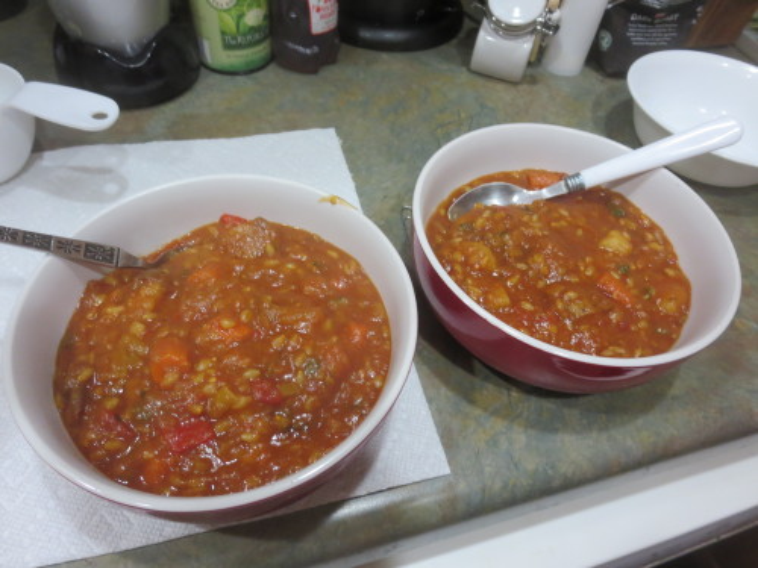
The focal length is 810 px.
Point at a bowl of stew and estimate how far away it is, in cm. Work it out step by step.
Position in the image: (570, 264)
Edges: (413, 206), (731, 318)
Size in the image = √((731 − 413)² + (318 − 206)²) = 337 px
True size ≈ 15.2 cm
Depth = focal length × true size ÷ size in the image = 810 × 15.2 ÷ 337 = 36.5 cm
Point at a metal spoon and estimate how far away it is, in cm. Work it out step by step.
Position in the image: (608, 168)
Edges: (447, 214), (742, 129)
Size in the image = √((742 − 447)² + (214 − 129)²) = 307 px
True size ≈ 14.4 cm
Depth = focal length × true size ÷ size in the image = 810 × 14.4 ÷ 307 = 38.0 cm
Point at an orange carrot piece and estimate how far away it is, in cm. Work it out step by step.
Position in the image: (169, 358)
Edges: (155, 380), (179, 340)
Size in the image = √((179 − 155)² + (380 − 340)²) = 47 px
True size ≈ 1.8 cm
Depth = focal length × true size ÷ size in the image = 810 × 1.8 ÷ 47 = 31.0 cm
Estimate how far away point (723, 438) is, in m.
0.366
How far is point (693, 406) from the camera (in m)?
0.369
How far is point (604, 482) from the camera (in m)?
0.350
